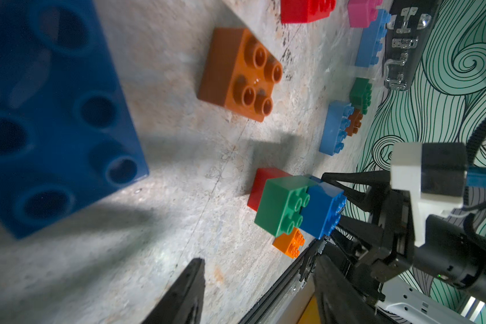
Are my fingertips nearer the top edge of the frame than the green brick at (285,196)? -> No
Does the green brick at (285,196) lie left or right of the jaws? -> Right
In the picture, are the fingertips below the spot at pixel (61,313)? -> No
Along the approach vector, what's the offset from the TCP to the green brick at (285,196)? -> Roughly 4 cm
